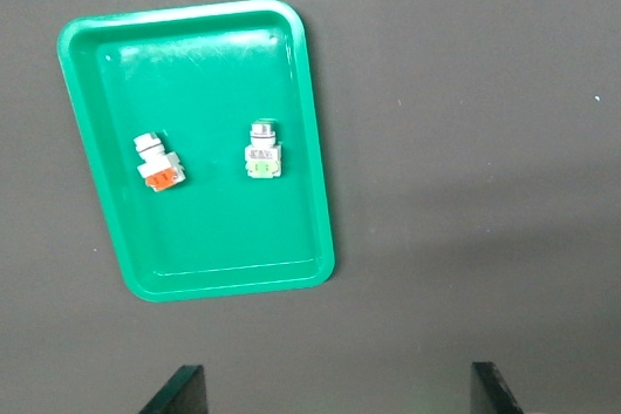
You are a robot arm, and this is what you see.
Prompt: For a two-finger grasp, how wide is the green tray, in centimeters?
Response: approximately 26.7 centimetres

